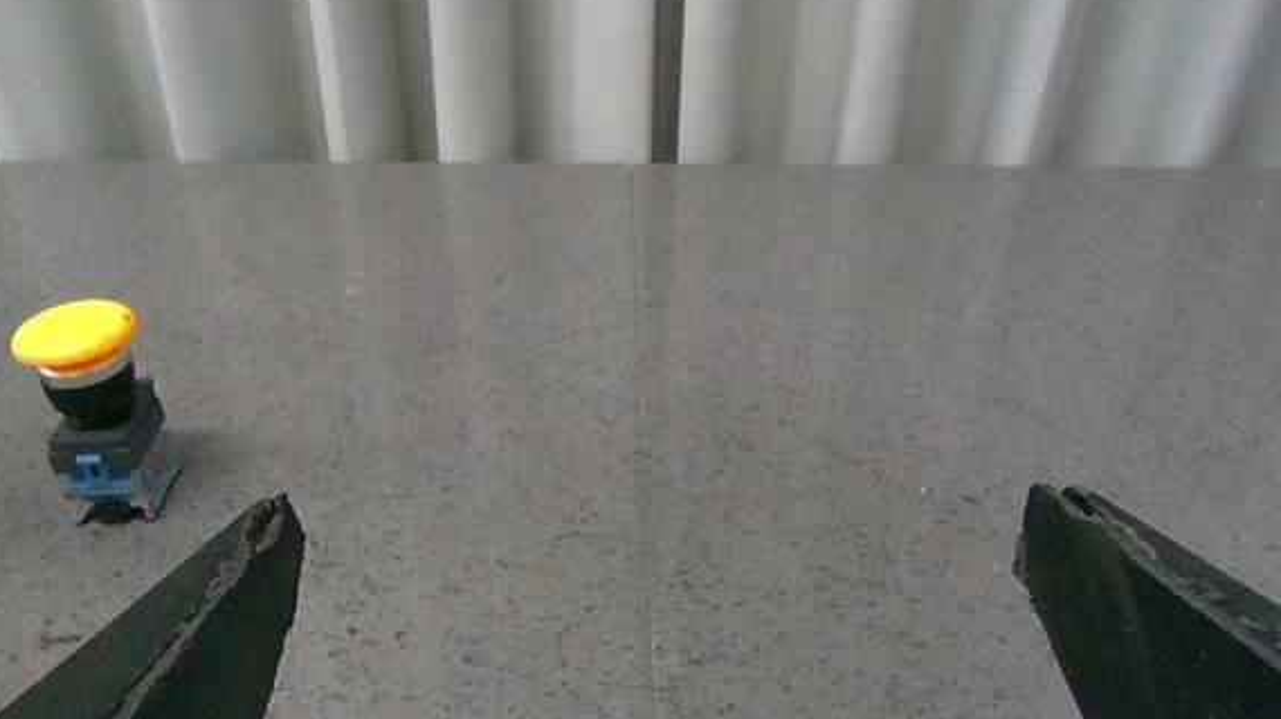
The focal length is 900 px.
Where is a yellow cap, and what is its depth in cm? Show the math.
Location: (75, 335)
Edges: (14, 335), (131, 335)
Apparent size = 131 − 14 = 117 px
True size ≈ 3.8 cm
Depth = focal length × true size / apparent size = 900 × 3.8 / 117 = 29.2 cm
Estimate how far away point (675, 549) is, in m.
0.32
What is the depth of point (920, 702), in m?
0.26
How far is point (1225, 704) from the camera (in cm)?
7.3
